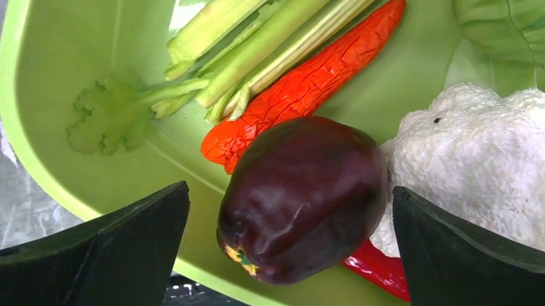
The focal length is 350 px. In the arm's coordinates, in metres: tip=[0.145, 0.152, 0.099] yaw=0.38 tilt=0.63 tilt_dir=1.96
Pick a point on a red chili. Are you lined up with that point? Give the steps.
Red chili: at (306, 87)
Where the gripper would land if it went straight down: (288, 192)
Error right in the picture ≈ 0.008 m
Error up in the picture ≈ 0.041 m
Picture right, in the arm's axes = (cos(yaw), sin(yaw)) = (cos(0.38), sin(0.38)) = (0.929, 0.371)
Picture up, in the arm's axes = (-sin(yaw), cos(yaw)) = (-0.371, 0.929)
Move = error right × picture right + error up × picture up = 0.008 × (0.929, 0.371) + 0.041 × (-0.371, 0.929) = (-0.008, 0.041) m
Goal = tip + move = (0.145, 0.152) + (-0.008, 0.041) = (0.137, 0.193) m
Distance to move = √((-0.008)² + 0.041²) = 0.042 m
Lined up (within 0.02 m)? 0.042 ≥ 0.02, so no
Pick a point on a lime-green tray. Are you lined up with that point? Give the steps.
Lime-green tray: at (96, 10)
Where the gripper would land if it went straight down: (288, 192)
Error right in the picture ≈ -0.088 m
Error up in the picture ≈ 0.078 m
Picture right, in the arm's axes = (cos(yaw), sin(yaw)) = (cos(0.38), sin(0.38)) = (0.929, 0.371)
Picture up, in the arm's axes = (-sin(yaw), cos(yaw)) = (-0.371, 0.929)
Move = error right × picture right + error up × picture up = -0.088 × (0.929, 0.371) + 0.078 × (-0.371, 0.929) = (-0.111, 0.040) m
Goal = tip + move = (0.145, 0.152) + (-0.111, 0.040) = (0.034, 0.192) m
Distance to move = √((-0.111)² + 0.040²) = 0.118 m
Lined up (within 0.02 m)? 0.118 ≥ 0.02, so no
